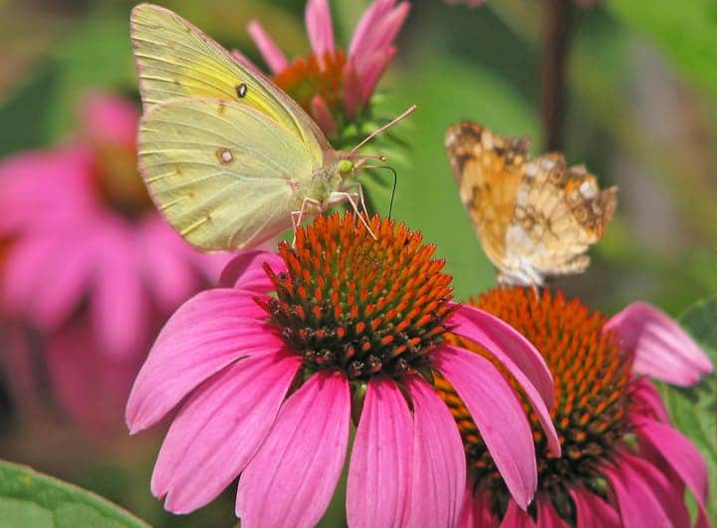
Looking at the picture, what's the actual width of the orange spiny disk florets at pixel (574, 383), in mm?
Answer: 30 mm
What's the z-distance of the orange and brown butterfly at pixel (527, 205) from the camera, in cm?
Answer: 29.8 cm
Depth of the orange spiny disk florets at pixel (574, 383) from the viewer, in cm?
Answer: 28.1 cm
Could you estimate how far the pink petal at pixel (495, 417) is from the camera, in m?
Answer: 0.254 m
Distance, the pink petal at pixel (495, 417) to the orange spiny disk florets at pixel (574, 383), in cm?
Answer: 3.0 cm
